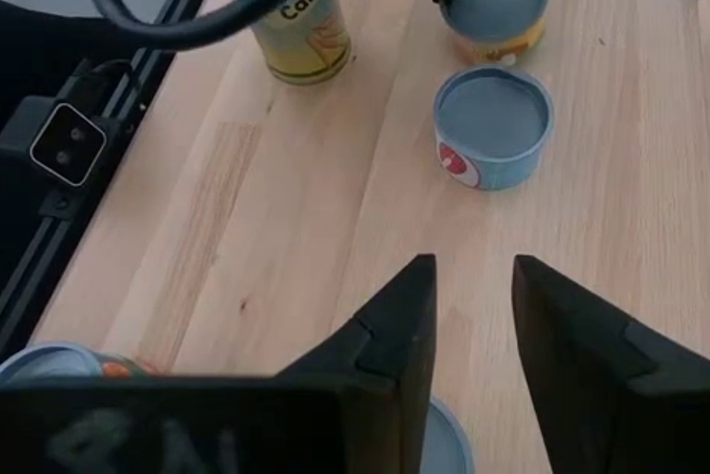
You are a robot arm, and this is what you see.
Q: Which way along the left-right axis of the frame is the short salmon can located at (495,11) from the hand?
A: right
Q: Holding the camera still, in which sideways direction must the orange-print can located at (56,359) be moved to be centred in the image?
A: right
Q: Ignoring left and right, is the short salmon can located at (495,11) up or down from the orange-print can located at (56,359) in the picture?
A: up
